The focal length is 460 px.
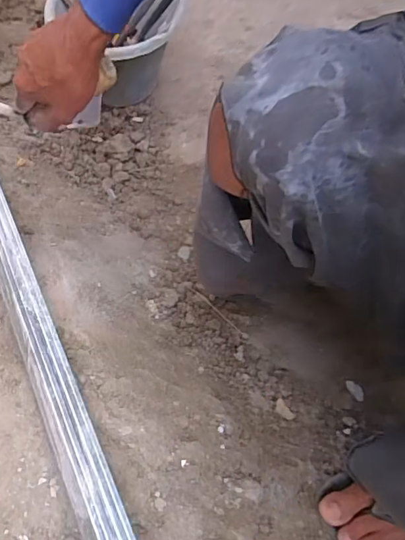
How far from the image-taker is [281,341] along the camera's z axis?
70.5 centimetres

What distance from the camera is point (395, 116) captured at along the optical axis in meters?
0.33

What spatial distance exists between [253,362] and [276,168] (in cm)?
41.2

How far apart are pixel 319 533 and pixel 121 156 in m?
0.67

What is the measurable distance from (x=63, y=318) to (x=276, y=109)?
15.73 inches

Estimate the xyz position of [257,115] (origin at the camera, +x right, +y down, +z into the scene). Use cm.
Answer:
(3.1, -9.6, 32.3)

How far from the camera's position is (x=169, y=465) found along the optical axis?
50.4 cm

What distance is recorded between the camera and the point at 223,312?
720 mm

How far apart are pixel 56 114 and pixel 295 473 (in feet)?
1.62

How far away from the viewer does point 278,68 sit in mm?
324

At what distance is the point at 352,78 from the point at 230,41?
0.77m

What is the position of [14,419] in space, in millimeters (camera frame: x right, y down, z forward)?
(-211, 168, 467)

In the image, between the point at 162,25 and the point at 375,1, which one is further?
the point at 375,1

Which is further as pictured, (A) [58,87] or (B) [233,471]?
(B) [233,471]

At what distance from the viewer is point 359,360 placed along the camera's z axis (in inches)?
27.28

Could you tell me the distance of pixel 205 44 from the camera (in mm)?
1018

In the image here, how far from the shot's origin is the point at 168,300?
0.72 metres

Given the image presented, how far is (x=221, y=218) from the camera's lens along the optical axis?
18.62 inches

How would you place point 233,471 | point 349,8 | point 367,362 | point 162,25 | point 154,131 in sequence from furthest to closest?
1. point 349,8
2. point 154,131
3. point 162,25
4. point 367,362
5. point 233,471

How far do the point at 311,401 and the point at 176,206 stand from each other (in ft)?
1.28

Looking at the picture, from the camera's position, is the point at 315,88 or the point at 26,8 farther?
the point at 26,8

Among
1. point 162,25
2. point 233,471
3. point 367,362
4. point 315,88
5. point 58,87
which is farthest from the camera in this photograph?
point 162,25

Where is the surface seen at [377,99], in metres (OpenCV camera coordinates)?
(0.102, -0.101, 0.325)
